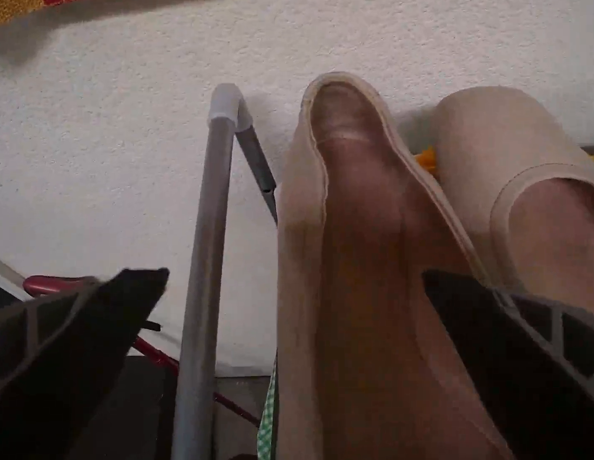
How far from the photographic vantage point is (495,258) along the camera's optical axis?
0.153m

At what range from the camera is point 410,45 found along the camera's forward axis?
9.83 inches

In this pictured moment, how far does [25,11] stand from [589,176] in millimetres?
297

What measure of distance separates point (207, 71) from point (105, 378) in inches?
8.82

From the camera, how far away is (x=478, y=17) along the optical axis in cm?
23.2

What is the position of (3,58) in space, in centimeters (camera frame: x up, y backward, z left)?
(11.6, -25.0, 20.8)

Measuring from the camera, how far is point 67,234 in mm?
452

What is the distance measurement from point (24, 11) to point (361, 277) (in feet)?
0.760

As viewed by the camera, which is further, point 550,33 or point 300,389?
point 550,33

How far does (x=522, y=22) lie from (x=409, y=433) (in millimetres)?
245

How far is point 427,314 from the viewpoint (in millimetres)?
154

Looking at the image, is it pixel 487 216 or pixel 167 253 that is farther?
pixel 167 253

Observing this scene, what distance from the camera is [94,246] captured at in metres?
0.476

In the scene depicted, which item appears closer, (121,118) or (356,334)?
(356,334)

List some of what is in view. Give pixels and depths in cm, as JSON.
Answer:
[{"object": "grey pipe rail", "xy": [203, 280], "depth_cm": 16.6}, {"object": "flat", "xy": [371, 338], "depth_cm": 15.6}]

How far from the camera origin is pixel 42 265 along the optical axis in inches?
20.62

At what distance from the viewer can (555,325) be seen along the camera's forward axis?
0.077 metres

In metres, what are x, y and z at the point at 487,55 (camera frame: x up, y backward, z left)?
(0.115, -0.256, -0.130)
